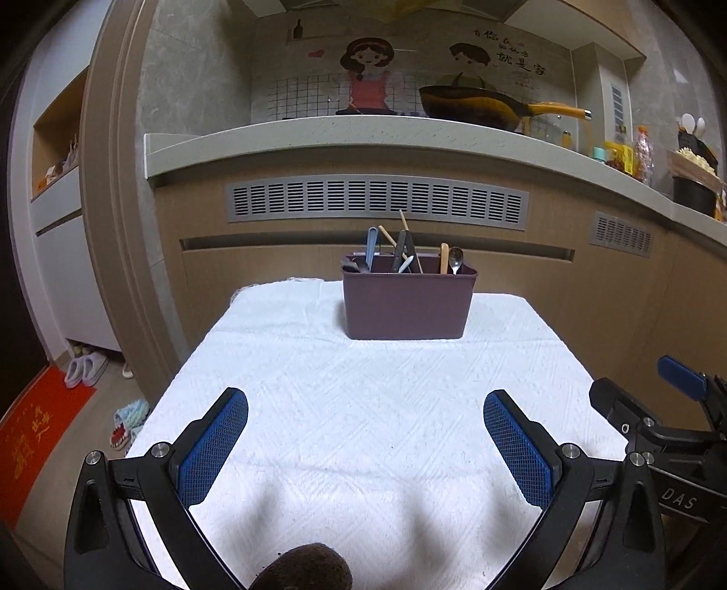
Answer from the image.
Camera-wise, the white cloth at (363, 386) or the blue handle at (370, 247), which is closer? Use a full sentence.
In this photo, of the white cloth at (363, 386) and the blue handle at (370, 247), the one closer to the camera is the white cloth.
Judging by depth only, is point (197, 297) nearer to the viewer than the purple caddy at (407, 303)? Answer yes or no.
No
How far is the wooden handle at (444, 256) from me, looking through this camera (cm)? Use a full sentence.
The wooden handle at (444, 256) is at a depth of 41.7 cm.
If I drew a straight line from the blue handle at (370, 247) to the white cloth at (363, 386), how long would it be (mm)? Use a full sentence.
The white cloth at (363, 386) lies at a distance from the blue handle at (370, 247) of about 209 mm.
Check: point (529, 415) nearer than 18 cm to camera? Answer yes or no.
No
